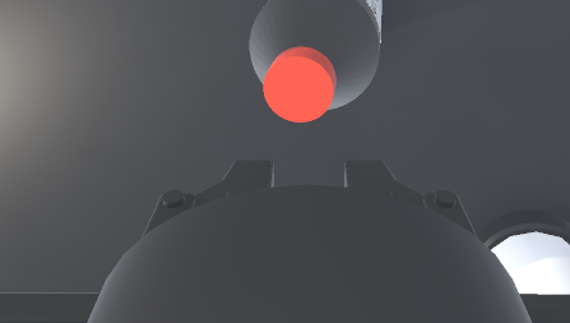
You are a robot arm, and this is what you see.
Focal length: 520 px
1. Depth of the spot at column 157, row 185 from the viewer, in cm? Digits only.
47.4
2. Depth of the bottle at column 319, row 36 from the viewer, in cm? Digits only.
22.9
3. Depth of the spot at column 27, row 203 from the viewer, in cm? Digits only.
51.2
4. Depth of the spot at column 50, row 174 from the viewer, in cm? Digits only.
48.9
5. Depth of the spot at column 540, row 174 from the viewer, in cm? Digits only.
40.2
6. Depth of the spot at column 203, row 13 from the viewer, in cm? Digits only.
38.4
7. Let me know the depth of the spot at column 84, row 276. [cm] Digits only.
55.0
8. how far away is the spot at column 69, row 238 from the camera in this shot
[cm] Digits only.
52.6
